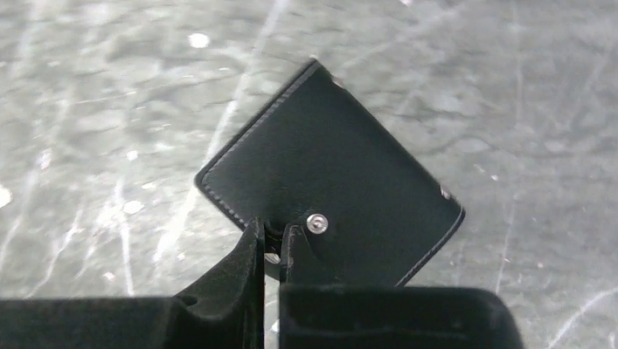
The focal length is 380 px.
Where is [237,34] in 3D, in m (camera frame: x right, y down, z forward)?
(-0.034, -0.066, 0.180)

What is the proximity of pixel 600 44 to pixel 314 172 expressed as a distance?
14.3 centimetres

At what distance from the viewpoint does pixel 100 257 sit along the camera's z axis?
0.210 metres

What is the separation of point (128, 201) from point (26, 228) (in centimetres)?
6.5

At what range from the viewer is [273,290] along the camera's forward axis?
81mm

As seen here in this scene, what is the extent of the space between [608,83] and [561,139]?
3.1cm

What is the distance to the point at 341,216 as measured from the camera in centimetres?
17.6

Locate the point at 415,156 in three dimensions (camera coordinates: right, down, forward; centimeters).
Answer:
(5.3, -0.9, 19.2)

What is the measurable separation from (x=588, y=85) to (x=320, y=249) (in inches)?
5.80

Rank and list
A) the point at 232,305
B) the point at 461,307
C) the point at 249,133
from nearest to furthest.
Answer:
1. the point at 461,307
2. the point at 232,305
3. the point at 249,133

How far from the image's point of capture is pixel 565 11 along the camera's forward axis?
0.573 ft

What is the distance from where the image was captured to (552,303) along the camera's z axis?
0.209 metres

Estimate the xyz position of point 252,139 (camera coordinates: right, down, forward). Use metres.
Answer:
(-0.026, -0.016, 0.170)

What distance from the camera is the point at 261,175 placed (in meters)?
0.171

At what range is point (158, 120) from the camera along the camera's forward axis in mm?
191

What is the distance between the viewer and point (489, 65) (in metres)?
0.181

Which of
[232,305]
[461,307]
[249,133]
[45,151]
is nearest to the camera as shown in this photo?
[461,307]

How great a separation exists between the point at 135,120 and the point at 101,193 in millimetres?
45

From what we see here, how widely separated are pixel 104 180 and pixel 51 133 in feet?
0.119

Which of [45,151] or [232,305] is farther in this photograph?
[45,151]

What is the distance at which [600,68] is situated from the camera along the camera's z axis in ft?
0.590

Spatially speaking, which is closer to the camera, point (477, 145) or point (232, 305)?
point (232, 305)

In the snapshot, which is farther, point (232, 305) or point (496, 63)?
point (496, 63)
